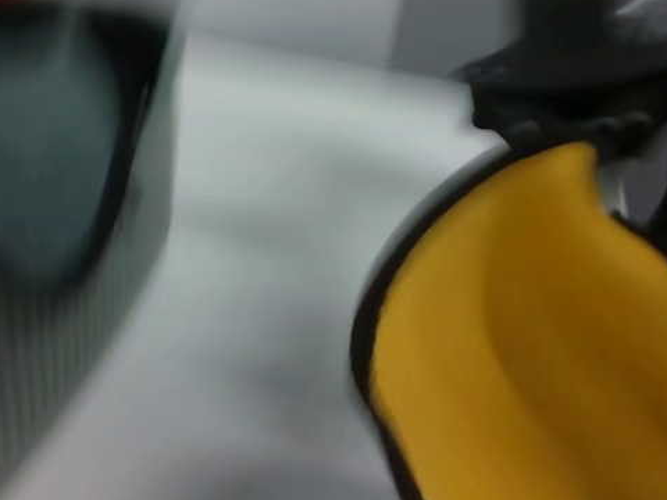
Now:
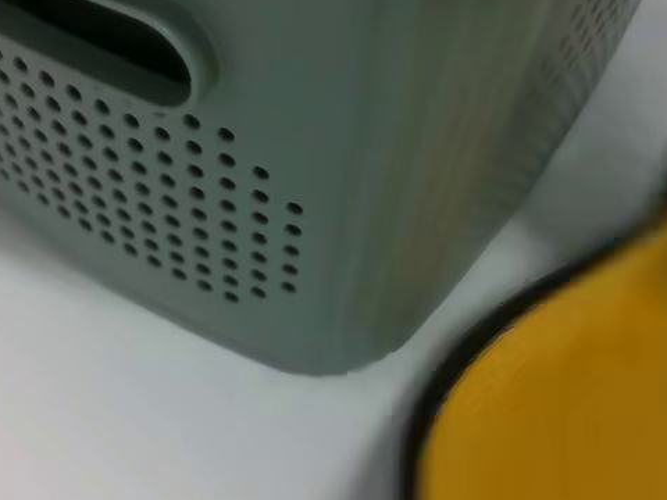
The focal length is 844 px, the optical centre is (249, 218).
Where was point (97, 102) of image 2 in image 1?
out of view
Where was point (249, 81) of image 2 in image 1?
out of view
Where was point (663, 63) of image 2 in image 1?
[193, 303]
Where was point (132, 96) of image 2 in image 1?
out of view
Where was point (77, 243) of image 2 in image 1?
out of view
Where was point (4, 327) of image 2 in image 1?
out of view
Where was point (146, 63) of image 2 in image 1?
out of view
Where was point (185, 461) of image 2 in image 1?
out of view
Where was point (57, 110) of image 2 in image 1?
out of view
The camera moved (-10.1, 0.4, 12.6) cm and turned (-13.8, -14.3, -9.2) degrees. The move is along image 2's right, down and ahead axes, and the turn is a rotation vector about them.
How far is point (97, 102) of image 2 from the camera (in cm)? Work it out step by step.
In image 1: out of view, so can't triangulate
Estimated depth ≈ 23.8 cm
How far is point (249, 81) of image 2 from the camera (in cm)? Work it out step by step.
In image 1: out of view, so can't triangulate
Estimated depth ≈ 19.8 cm
